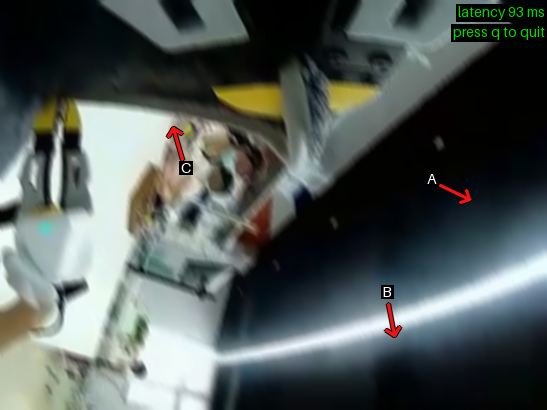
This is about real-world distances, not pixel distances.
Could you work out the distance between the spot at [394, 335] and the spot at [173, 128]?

I'd say 205cm.

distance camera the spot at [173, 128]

About 154cm.

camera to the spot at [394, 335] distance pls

Roughly 192cm from the viewpoint.

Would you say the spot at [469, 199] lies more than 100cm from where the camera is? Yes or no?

yes

